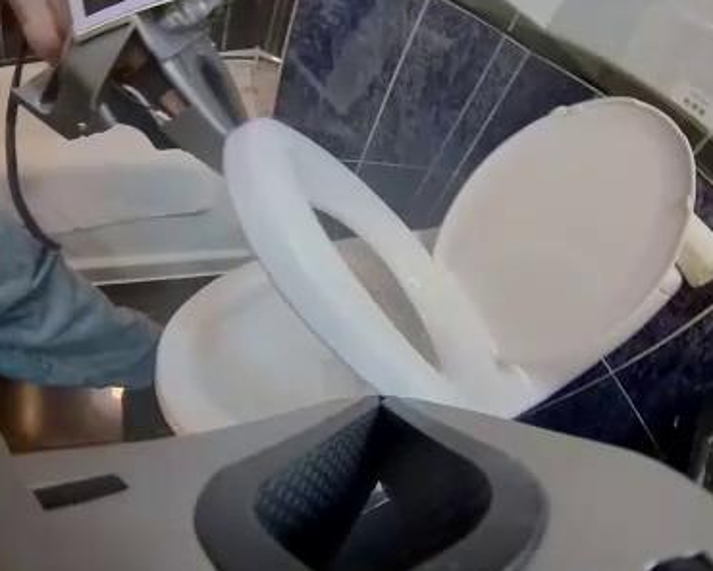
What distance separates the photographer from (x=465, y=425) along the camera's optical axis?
8.6 centimetres

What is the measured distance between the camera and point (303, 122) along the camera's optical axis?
545mm

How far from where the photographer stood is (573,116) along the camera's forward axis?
332mm

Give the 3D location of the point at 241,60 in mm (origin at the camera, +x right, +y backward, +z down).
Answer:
(-381, -738, -695)

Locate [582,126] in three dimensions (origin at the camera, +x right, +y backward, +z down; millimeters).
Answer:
(344, -326, -236)

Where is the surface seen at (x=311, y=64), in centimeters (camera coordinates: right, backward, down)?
(-9.2, -44.5, -40.1)

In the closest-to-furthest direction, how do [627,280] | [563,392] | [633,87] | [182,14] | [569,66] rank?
[182,14], [627,280], [633,87], [569,66], [563,392]

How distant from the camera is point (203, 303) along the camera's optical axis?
1.275ft

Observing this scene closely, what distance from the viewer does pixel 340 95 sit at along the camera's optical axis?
516mm

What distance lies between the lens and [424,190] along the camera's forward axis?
2.799 ft

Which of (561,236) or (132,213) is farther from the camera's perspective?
(132,213)

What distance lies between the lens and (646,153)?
261 mm

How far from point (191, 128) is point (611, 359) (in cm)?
78.0

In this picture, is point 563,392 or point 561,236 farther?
point 563,392

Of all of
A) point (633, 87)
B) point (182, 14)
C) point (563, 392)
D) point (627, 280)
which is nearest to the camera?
point (182, 14)

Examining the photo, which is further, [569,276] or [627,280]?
[569,276]

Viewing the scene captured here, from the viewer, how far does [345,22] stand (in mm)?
392

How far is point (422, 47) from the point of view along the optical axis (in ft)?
1.524

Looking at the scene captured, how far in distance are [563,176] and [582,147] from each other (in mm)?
55

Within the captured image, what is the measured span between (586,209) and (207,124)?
471 millimetres

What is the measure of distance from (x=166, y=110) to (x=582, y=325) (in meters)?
0.512

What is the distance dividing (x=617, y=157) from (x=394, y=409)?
464 millimetres

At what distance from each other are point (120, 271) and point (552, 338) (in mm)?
1038
